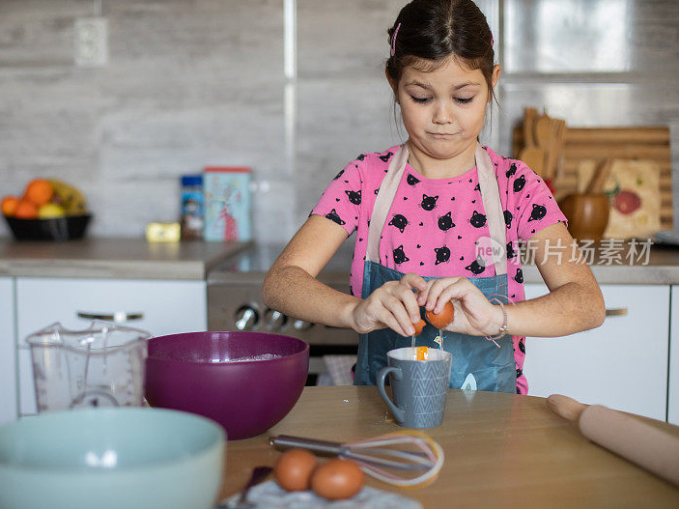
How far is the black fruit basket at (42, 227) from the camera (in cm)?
226.6
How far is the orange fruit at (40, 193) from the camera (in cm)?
232.4
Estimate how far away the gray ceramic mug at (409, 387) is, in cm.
87.9
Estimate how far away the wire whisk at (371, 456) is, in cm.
76.9
